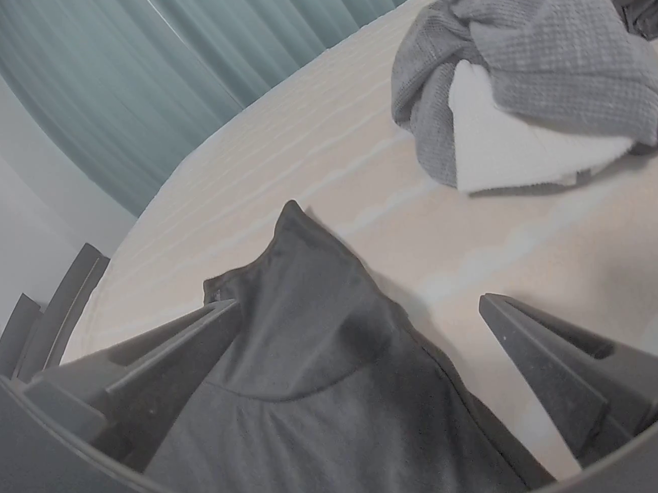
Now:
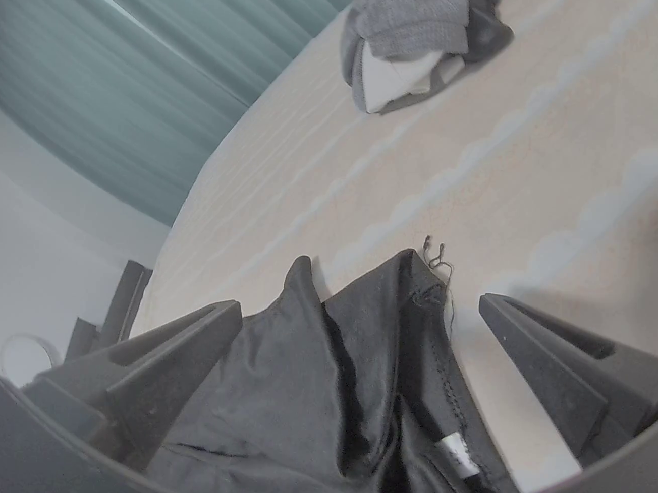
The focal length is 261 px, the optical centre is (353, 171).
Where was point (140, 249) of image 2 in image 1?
[100, 235]
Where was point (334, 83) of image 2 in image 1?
[366, 113]
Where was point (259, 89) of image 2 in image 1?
[259, 92]
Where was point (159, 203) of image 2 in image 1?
[131, 190]
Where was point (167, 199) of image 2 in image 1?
[139, 188]
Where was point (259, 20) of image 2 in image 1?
[274, 19]
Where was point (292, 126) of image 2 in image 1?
[300, 156]
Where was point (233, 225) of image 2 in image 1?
[200, 276]
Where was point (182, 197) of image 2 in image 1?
[155, 189]
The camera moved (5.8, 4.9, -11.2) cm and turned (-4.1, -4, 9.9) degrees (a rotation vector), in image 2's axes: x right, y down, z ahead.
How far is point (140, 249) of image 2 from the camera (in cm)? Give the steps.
In image 1: (100, 235)
Lens distortion: too large to triangulate
Depth ≈ 189.5 cm
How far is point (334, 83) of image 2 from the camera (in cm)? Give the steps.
In image 1: (366, 113)
Lens distortion: small
Corrected for the turn = (366, 113) rotated by (4.1, 4, -9.9) degrees = (373, 90)
Disparity in x = 373 - 334 = 39 px
Pixels from centre = 373 - 353 = 20 px
Depth = (focal length · move right - pixels from centre · move ahead) / disparity = (261 · 5.8 - 20 · (-11.2)) / 39 = (1513.8 - (-224)) / 39 = 1737.8 / 39 = 44.6 cm
